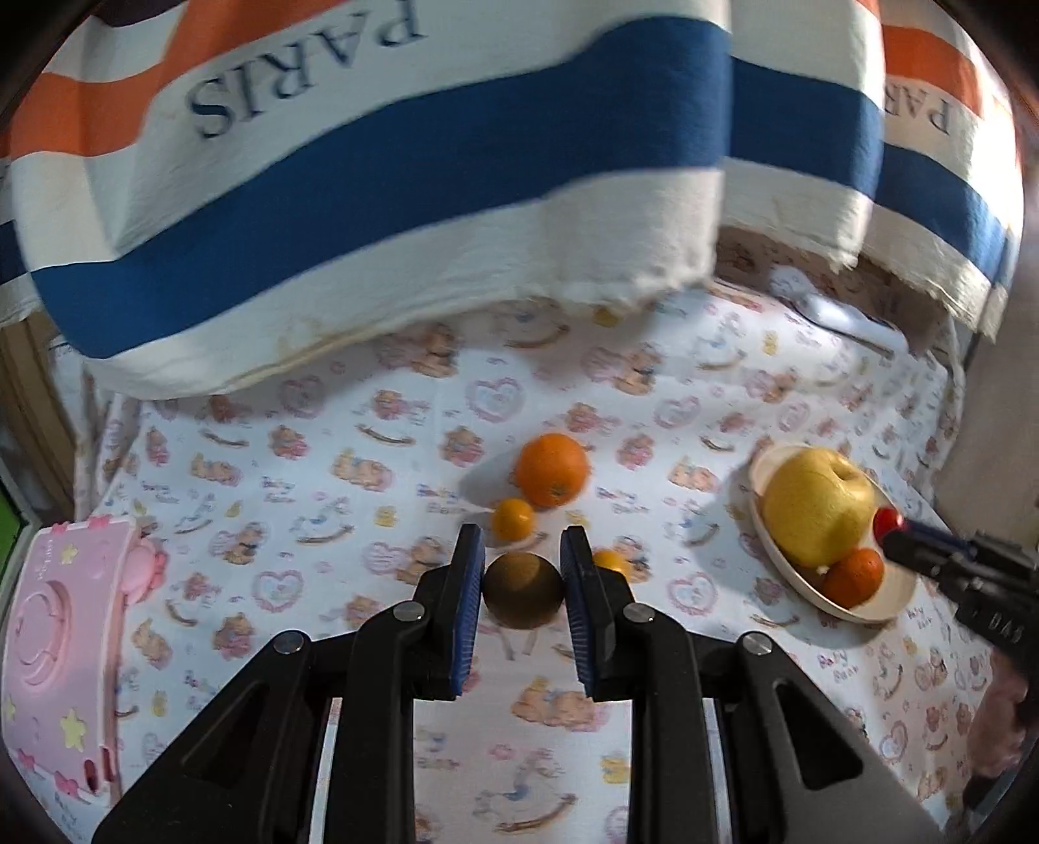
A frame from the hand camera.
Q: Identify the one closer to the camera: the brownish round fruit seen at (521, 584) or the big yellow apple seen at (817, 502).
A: brownish round fruit
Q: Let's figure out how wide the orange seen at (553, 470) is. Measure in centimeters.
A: 5.0
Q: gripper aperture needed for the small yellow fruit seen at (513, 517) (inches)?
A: 1.1
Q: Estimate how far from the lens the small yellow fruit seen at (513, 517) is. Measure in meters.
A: 0.243
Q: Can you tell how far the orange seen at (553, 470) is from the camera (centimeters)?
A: 25.5
